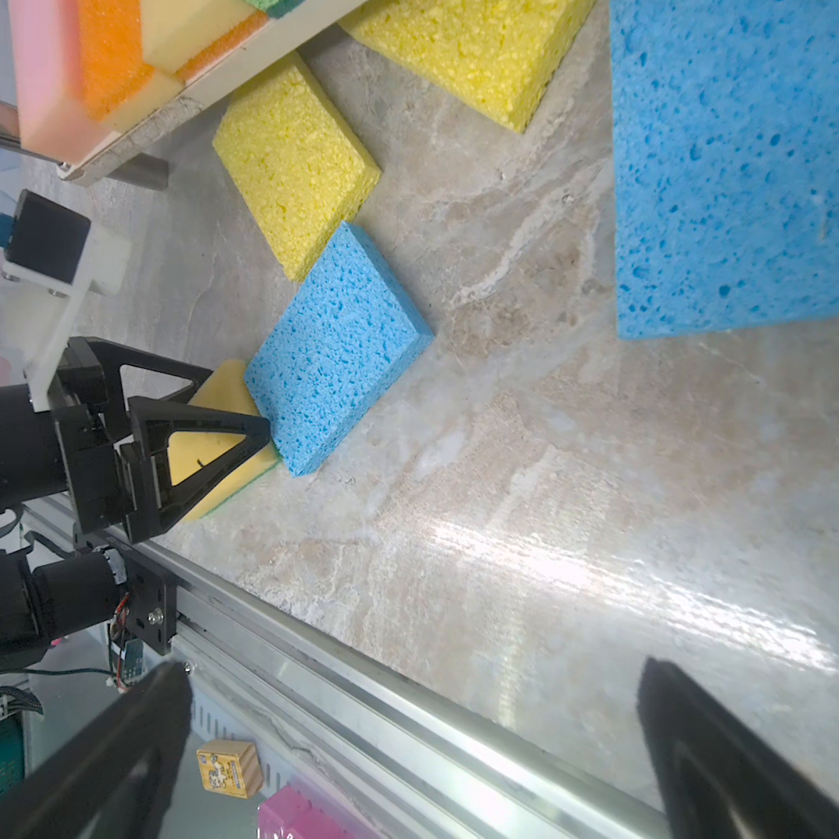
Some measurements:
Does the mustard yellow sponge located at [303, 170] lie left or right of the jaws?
Left
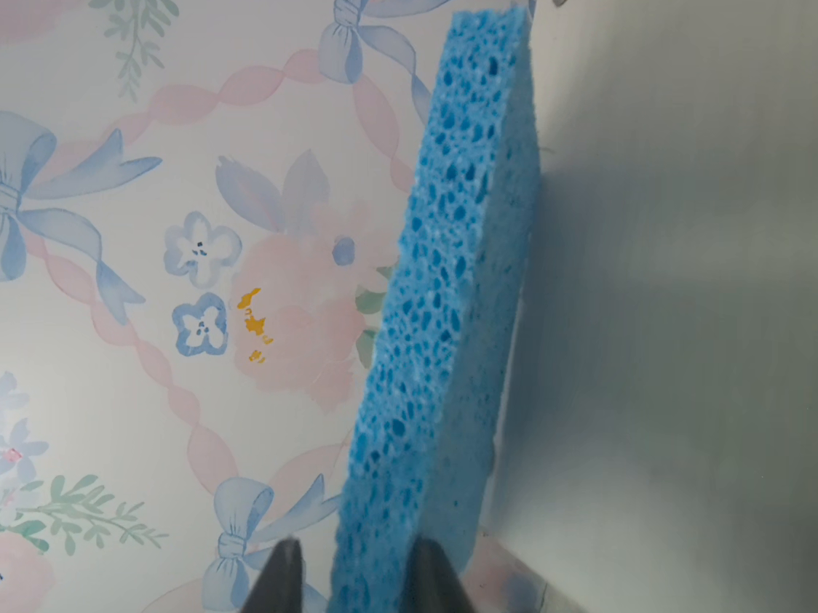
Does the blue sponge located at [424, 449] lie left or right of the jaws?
Right
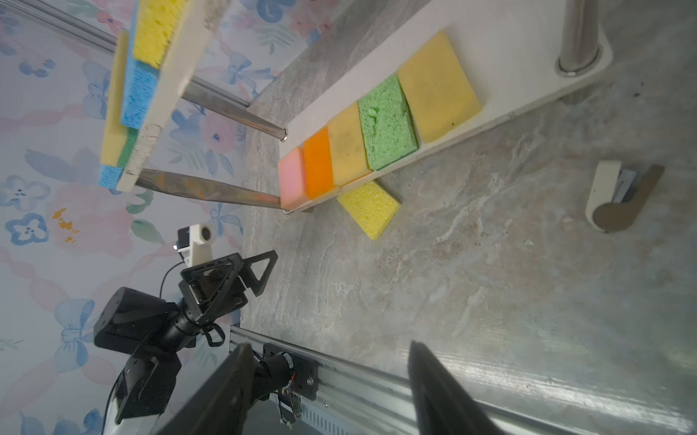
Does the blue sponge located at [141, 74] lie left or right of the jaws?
Left
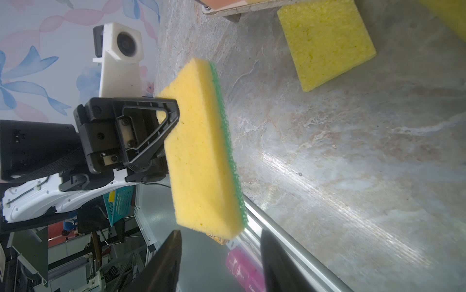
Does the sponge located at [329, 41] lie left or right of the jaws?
Right
